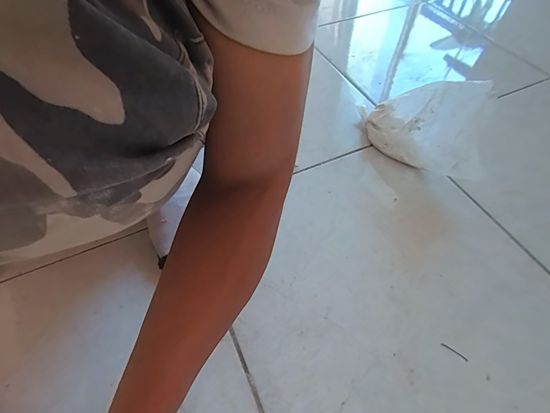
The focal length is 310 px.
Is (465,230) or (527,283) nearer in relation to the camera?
(527,283)

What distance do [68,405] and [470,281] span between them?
18.98 inches

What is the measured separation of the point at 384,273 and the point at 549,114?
501 millimetres

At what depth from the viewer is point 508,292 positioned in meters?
0.380

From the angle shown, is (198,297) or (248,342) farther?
(248,342)

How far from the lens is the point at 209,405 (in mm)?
317

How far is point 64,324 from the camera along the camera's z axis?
36.4 cm

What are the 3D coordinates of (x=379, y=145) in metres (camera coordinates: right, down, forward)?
(0.178, -0.103, 0.520)

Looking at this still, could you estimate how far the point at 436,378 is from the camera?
0.330 meters

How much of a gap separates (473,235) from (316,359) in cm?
28.0

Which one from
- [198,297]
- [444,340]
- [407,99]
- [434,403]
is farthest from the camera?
[407,99]

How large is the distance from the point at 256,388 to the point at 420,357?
186mm

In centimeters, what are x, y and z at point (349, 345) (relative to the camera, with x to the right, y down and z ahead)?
(8.6, 15.9, 35.1)

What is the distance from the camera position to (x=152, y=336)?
0.240 meters

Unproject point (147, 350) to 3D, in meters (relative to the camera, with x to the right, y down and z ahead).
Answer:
(-0.099, 0.112, 0.239)

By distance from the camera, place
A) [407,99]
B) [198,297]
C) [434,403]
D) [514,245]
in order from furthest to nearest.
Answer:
[407,99], [514,245], [434,403], [198,297]

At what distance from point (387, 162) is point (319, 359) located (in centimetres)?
33.7

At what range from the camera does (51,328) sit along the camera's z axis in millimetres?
361

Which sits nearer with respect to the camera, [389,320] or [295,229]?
[389,320]

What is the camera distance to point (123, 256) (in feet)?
1.359

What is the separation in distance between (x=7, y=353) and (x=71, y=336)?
0.224ft

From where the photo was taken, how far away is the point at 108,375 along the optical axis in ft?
1.094

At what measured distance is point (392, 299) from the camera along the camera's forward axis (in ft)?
1.252
